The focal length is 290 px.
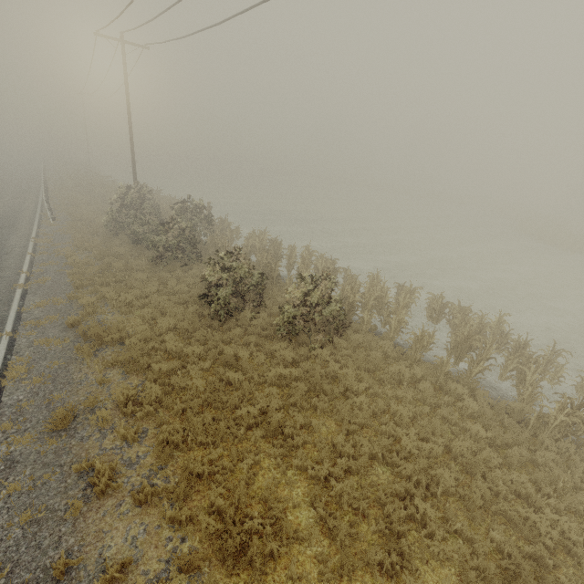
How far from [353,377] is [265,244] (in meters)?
13.6

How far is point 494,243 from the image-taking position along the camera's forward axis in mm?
32594

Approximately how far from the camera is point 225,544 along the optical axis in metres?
5.61

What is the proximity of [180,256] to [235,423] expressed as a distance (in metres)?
10.8

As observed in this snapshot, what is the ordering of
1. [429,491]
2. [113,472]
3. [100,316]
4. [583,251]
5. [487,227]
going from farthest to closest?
[487,227]
[583,251]
[100,316]
[429,491]
[113,472]

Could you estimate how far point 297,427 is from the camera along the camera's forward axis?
780 cm

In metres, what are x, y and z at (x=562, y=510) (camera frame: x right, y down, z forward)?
(6.09, 4.92, 6.57)

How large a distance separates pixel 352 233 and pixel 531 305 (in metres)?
16.5

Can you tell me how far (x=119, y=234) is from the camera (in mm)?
20344

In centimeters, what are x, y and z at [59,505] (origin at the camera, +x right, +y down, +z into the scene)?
(-469, 430, 590)

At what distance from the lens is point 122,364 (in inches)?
380

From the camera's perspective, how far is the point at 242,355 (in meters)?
10.4

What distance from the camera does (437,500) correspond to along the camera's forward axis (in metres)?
6.82

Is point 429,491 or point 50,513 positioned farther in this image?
point 429,491

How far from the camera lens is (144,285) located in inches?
558

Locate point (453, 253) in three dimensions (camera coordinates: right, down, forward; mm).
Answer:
(15142, -3646, 27453)

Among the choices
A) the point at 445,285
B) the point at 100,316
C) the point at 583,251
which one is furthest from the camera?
the point at 583,251

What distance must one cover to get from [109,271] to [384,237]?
80.6 feet

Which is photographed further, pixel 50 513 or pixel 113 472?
pixel 113 472

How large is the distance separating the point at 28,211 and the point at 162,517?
95.6 ft

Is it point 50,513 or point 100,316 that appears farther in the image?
point 100,316
